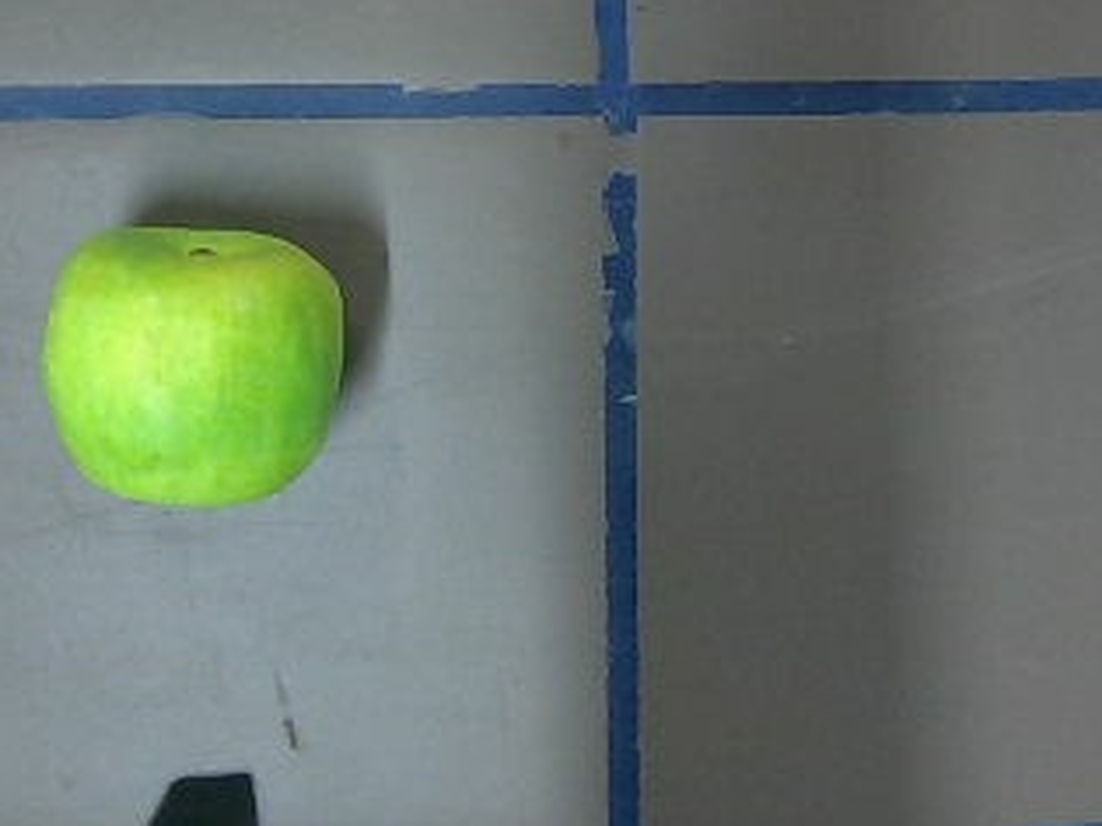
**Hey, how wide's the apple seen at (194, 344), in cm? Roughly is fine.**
About 8cm, judging by the image.

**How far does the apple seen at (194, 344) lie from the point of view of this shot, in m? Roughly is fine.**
0.41m.

